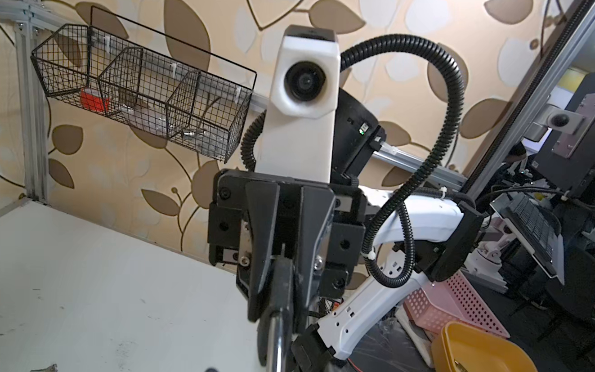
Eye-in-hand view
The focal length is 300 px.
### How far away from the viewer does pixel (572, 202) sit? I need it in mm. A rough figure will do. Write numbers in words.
Five hundred forty-one millimetres

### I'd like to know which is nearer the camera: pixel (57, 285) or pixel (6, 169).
Pixel (57, 285)

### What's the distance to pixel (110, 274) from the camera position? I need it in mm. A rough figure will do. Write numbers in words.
Six hundred twenty-four millimetres

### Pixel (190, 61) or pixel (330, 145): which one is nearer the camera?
Pixel (330, 145)

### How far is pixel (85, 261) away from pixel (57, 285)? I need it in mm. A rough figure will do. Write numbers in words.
Seventy-nine millimetres

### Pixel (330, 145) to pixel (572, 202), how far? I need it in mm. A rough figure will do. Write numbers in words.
Five hundred sixty-four millimetres

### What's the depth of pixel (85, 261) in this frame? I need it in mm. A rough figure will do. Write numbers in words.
Six hundred twenty-six millimetres

